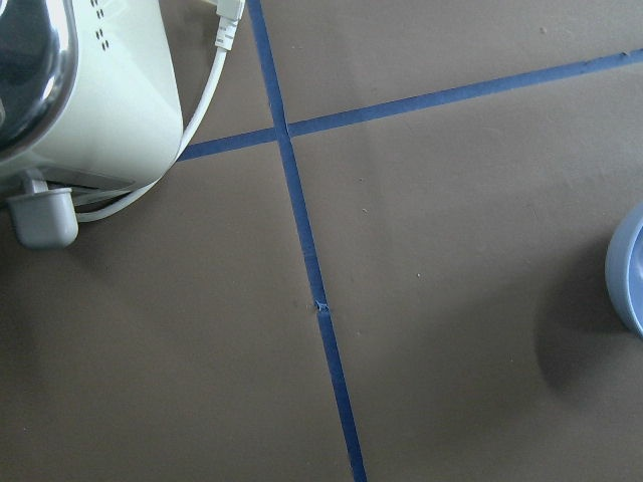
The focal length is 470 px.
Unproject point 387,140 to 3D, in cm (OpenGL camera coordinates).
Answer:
(4.8, 7.7, -34.7)

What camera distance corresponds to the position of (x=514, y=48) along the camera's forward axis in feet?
1.14

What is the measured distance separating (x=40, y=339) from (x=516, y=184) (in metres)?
0.37

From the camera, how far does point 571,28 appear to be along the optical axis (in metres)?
0.35

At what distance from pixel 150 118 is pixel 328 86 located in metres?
0.14

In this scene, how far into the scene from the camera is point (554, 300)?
14.09 inches

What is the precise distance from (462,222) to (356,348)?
12.5 cm

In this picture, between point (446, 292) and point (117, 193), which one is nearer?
point (117, 193)

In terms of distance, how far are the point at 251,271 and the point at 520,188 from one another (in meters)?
0.21

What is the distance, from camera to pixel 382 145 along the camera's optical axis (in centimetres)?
34.7

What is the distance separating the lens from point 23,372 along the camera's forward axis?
1.127 feet

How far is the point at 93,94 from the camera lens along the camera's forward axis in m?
0.18

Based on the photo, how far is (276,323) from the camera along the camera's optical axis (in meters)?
0.35

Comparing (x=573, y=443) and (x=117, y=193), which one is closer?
(x=117, y=193)

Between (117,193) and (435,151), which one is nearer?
(117,193)

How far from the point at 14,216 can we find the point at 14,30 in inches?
3.26

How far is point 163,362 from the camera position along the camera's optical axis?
13.68 inches

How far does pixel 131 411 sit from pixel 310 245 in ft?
0.60

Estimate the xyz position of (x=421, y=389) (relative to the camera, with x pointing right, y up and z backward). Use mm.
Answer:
(76, -111, -356)

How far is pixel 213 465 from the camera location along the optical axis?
0.35 m

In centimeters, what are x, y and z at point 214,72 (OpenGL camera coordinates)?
(-7.6, 12.1, -33.1)
